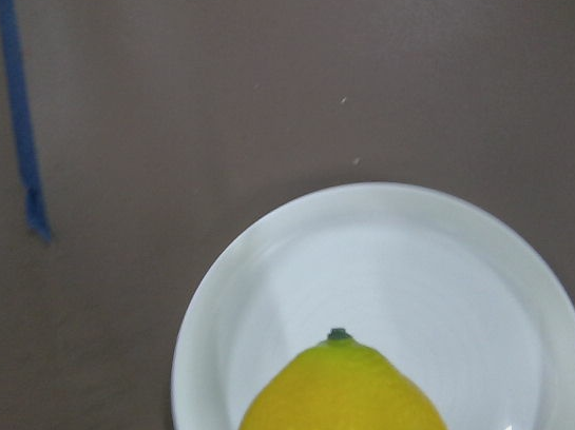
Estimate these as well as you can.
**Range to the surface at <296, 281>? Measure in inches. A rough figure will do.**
The camera is 9 in from the surface at <296, 281>.

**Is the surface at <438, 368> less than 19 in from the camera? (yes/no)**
Yes

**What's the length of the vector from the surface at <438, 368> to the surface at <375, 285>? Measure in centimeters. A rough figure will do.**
My estimate is 5 cm.

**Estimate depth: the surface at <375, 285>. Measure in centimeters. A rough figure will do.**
It's about 24 cm away.

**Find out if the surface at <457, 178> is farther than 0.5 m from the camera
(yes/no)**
No

